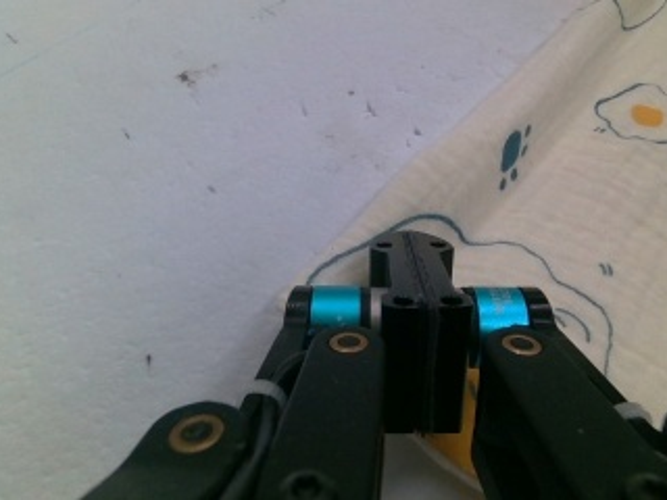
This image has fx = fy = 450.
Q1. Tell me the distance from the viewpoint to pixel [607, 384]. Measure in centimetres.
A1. 6.6cm.

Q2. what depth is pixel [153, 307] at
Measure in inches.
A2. 4.4in.

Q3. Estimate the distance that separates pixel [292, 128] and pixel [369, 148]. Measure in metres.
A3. 0.024m.

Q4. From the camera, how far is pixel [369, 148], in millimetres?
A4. 137mm.

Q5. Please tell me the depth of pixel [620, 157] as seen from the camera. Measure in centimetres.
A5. 13.9cm.

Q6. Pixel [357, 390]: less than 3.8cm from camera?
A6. Nope.

